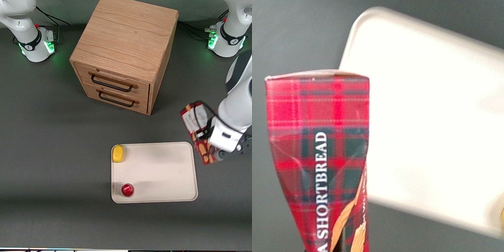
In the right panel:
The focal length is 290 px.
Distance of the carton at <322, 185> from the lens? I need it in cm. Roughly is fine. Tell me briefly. The range from the camera to the carton at <322, 185> is 11 cm.
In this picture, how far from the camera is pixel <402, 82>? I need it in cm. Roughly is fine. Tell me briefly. The distance between the lens and pixel <402, 82> is 44 cm.
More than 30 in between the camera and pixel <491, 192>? No
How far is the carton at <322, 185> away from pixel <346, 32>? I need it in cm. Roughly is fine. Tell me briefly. The vector from the carton at <322, 185> to pixel <346, 32> has a length of 35 cm.
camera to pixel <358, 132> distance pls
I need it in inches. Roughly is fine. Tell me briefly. The z-distance from the camera to pixel <358, 132> is 4 in.
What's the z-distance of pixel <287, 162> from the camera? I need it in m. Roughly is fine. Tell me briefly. The range from the camera to pixel <287, 162> is 0.11 m.
